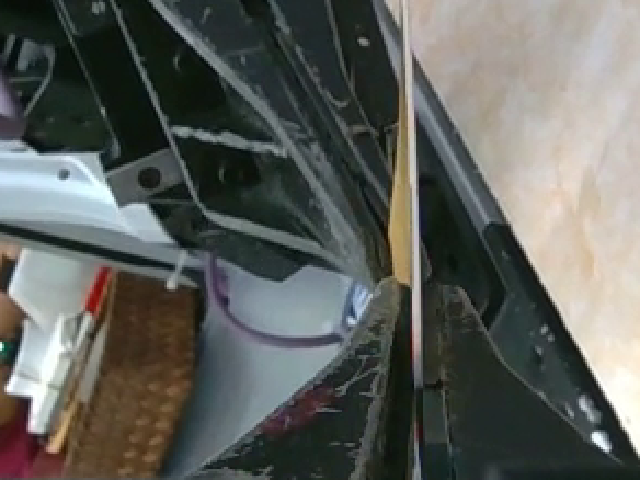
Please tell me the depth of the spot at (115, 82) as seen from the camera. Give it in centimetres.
24.1 cm, roughly.

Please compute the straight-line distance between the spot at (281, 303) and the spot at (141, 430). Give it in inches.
approx 8.1 in

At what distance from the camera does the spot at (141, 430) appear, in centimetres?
The camera is 84.7 cm from the spot at (141, 430).

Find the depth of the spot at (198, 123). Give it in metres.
About 0.231 m from the camera.

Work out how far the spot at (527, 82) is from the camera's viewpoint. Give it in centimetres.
Somewhere near 46.6 cm.

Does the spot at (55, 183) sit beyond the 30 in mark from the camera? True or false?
false

